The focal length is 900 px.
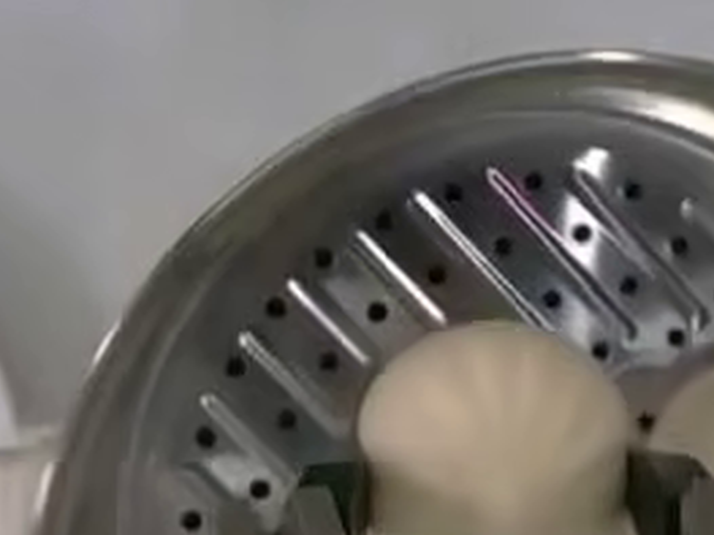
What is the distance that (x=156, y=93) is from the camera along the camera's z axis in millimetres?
447

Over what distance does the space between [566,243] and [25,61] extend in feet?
0.923

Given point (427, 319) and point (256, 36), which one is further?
point (256, 36)

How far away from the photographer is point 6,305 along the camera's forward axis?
44.9 centimetres

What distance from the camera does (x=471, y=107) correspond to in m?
0.269

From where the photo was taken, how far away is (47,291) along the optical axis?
1.473 feet

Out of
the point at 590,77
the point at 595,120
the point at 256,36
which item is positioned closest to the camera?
the point at 590,77

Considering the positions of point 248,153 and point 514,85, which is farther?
point 248,153

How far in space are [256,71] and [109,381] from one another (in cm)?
25.3

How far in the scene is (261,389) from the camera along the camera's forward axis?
30.3 cm

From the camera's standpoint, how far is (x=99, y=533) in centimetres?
28.2

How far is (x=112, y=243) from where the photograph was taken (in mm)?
449

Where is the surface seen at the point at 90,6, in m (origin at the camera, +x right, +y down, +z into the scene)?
(-0.124, -0.123, 0.445)

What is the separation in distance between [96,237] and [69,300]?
3.3 cm

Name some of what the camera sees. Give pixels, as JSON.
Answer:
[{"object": "baozi", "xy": [487, 438]}]

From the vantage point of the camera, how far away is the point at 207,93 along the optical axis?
1.467 feet

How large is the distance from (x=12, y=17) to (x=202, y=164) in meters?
0.109

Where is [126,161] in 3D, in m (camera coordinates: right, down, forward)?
(-0.108, -0.050, 0.447)
